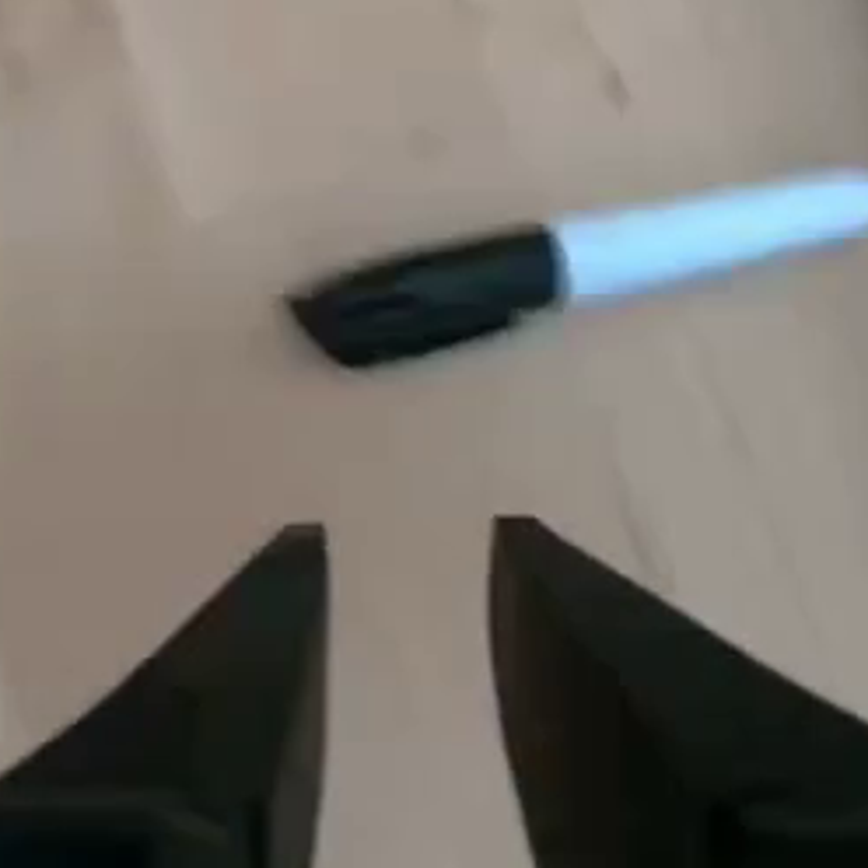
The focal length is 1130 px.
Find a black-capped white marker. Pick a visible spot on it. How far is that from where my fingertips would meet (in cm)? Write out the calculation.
Where the fingertips would meet: pixel (400, 561), depth ~ 10.9 cm
Black-capped white marker: pixel (435, 295), depth ~ 15.0 cm
Forward = object depth - fingertip depth = 15.0 - 10.9 = 4.1 cm
Right of the fingertips ~ 0.9 cm
Down from the fingertips ~ -2.8 cm
Distance = sqrt(forward**2 + right**2 + down**2) = sqrt(4.1**2 + 0.9**2 + (-2.8)**2) = 5.0 cm
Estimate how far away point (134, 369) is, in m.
0.154
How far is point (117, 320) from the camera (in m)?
0.153
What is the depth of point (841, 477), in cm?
16.2
